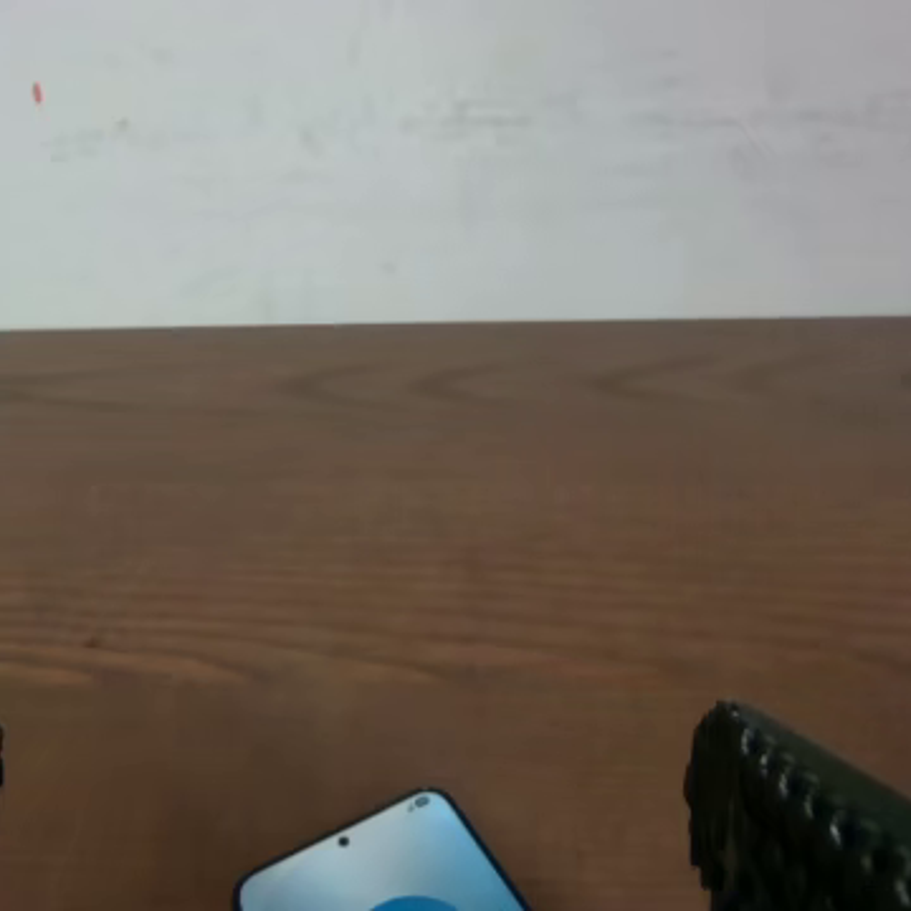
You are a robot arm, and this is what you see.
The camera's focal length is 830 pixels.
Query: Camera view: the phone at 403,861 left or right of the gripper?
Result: Right, as far as I can tell.
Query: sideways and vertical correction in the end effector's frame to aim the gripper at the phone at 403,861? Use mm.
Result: It's 20 millimeters right and 147 millimeters down.
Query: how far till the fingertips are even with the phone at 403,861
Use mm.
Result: I'd say 97 millimeters.
